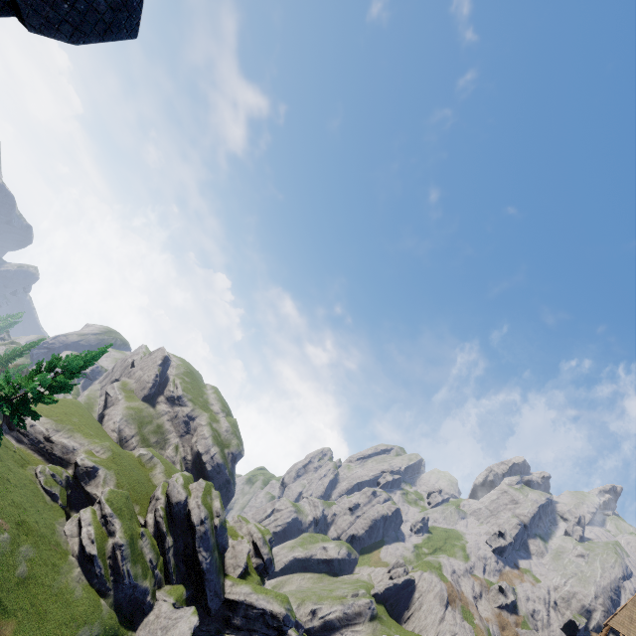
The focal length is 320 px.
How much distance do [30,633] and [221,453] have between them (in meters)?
39.0

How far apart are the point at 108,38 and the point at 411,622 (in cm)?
9965

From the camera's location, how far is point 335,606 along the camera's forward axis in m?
62.1

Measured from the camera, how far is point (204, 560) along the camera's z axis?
44969 millimetres

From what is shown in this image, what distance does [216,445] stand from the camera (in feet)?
241

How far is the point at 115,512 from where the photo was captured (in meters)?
41.8

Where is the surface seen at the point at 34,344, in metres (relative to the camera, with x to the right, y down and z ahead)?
(-65.91, 6.12, 73.88)

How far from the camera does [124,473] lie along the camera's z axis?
5159 centimetres

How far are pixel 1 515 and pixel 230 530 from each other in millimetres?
33897

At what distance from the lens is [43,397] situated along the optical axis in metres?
27.0

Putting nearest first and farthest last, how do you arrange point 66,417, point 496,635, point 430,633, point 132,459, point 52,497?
point 52,497 < point 66,417 < point 132,459 < point 430,633 < point 496,635

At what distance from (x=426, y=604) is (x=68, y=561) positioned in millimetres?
73822

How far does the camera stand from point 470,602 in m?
75.9

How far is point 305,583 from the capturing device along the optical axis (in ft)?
245

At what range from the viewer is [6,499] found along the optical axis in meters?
33.8

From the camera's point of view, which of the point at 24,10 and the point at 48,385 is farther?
the point at 48,385

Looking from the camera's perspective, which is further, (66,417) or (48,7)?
(66,417)

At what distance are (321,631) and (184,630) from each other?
3443cm

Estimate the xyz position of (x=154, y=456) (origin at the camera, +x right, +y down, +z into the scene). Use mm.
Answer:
(-31277, 26524, 60844)

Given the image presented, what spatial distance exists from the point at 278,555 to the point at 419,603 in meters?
34.3

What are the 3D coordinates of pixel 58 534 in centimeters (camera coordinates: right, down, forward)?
(-3082, 2564, 3772)

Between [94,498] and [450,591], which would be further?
[450,591]

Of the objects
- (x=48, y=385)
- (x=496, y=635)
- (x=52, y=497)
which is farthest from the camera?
(x=496, y=635)
